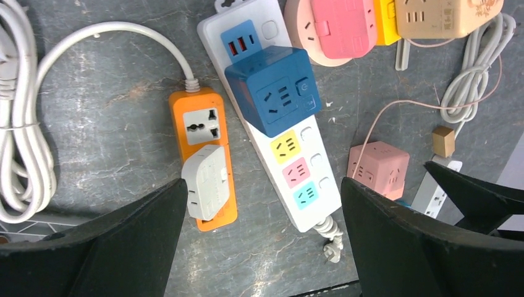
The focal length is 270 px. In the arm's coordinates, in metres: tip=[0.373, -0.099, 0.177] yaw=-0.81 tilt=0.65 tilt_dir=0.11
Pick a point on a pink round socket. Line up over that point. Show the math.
Pink round socket: at (299, 18)
Where the gripper would land: (206, 122)
Offset right in the picture ≈ 0.102 m
Offset up in the picture ≈ 0.095 m
Picture right, in the arm's axes = (cos(yaw), sin(yaw)) = (cos(-0.81), sin(-0.81)) = (0.689, -0.724)
Picture up, in the arm's axes = (-sin(yaw), cos(yaw)) = (0.724, 0.689)
Move = offset right * picture right + offset up * picture up = 0.102 * (0.689, -0.724) + 0.095 * (0.724, 0.689) = (0.139, -0.008) m
Target = tip + move = (0.373, -0.099) + (0.139, -0.008) = (0.512, -0.107) m
Distance to move = sqrt(0.139^2 + (-0.008)^2) = 0.139 m
Lined up before the move (within 0.02 m)? 0.139 >= 0.02, so no
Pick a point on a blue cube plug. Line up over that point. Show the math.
Blue cube plug: at (270, 77)
Where the gripper would land: (206, 122)
Offset right in the picture ≈ 0.041 m
Offset up in the picture ≈ 0.046 m
Picture right, in the arm's axes = (cos(yaw), sin(yaw)) = (cos(-0.81), sin(-0.81)) = (0.689, -0.724)
Picture up, in the arm's axes = (-sin(yaw), cos(yaw)) = (0.724, 0.689)
Move = offset right * picture right + offset up * picture up = 0.041 * (0.689, -0.724) + 0.046 * (0.724, 0.689) = (0.062, 0.002) m
Target = tip + move = (0.373, -0.099) + (0.062, 0.002) = (0.435, -0.097) m
Distance to move = sqrt(0.062^2 + 0.002^2) = 0.062 m
Lined up before the move (within 0.02 m)? 0.062 >= 0.02, so no
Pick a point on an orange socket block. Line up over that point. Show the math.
Orange socket block: at (186, 102)
Where the gripper would land: (206, 122)
Offset right in the picture ≈ -0.018 m
Offset up in the picture ≈ 0.021 m
Picture right, in the arm's axes = (cos(yaw), sin(yaw)) = (cos(-0.81), sin(-0.81)) = (0.689, -0.724)
Picture up, in the arm's axes = (-sin(yaw), cos(yaw)) = (0.724, 0.689)
Move = offset right * picture right + offset up * picture up = -0.018 * (0.689, -0.724) + 0.021 * (0.724, 0.689) = (0.003, 0.028) m
Target = tip + move = (0.373, -0.099) + (0.003, 0.028) = (0.376, -0.071) m
Distance to move = sqrt(0.003^2 + 0.028^2) = 0.028 m
Lined up before the move (within 0.02 m)? 0.028 >= 0.02, so no
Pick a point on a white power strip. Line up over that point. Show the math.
White power strip: at (310, 195)
Where the gripper would land: (206, 122)
Offset right in the picture ≈ 0.132 m
Offset up in the picture ≈ -0.121 m
Picture right, in the arm's axes = (cos(yaw), sin(yaw)) = (cos(-0.81), sin(-0.81)) = (0.689, -0.724)
Picture up, in the arm's axes = (-sin(yaw), cos(yaw)) = (0.724, 0.689)
Move = offset right * picture right + offset up * picture up = 0.132 * (0.689, -0.724) + (-0.121) * (0.724, 0.689) = (0.003, -0.179) m
Target = tip + move = (0.373, -0.099) + (0.003, -0.179) = (0.376, -0.278) m
Distance to move = sqrt(0.003^2 + (-0.179)^2) = 0.179 m
Lined up before the move (within 0.02 m)? 0.179 >= 0.02, so no
